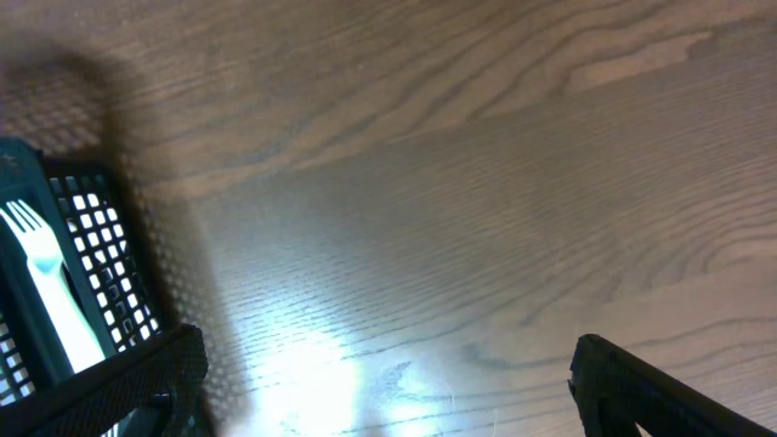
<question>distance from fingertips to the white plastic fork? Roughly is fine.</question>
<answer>12 in</answer>
